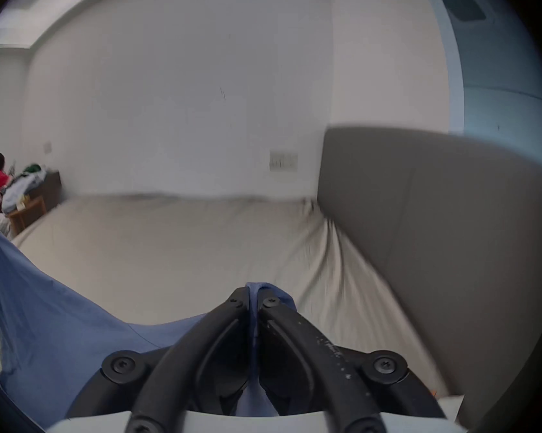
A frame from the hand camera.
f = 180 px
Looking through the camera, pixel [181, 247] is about 639 millimeters away.
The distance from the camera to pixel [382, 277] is 536 millimeters.
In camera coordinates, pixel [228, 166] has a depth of 1095 millimeters.
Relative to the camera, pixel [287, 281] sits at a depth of 553 millimeters.
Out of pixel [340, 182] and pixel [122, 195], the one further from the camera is pixel [122, 195].
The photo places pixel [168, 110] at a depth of 887 millimeters.
